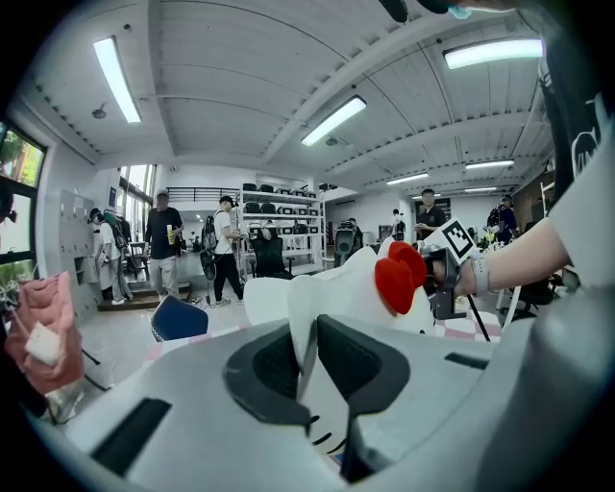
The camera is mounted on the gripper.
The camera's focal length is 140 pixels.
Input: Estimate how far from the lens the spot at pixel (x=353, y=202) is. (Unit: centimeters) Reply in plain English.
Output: Measured from the camera, the spot at pixel (x=353, y=202) is 592.8 cm away.
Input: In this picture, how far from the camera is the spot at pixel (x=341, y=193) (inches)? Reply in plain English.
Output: The estimated depth of the spot at pixel (x=341, y=193) from the camera is 216.9 in.
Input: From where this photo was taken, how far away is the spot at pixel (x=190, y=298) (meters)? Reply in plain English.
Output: Measured from the camera, the spot at pixel (x=190, y=298) is 2.101 m away.
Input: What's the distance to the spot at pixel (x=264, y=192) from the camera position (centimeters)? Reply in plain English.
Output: Seen from the camera, the spot at pixel (x=264, y=192) lies at a depth of 276.6 cm.
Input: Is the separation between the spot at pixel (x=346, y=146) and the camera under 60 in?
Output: no
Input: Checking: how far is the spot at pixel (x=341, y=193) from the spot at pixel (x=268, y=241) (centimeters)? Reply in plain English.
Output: The Euclidean distance from the spot at pixel (x=341, y=193) to the spot at pixel (x=268, y=241) measures 419.9 cm.
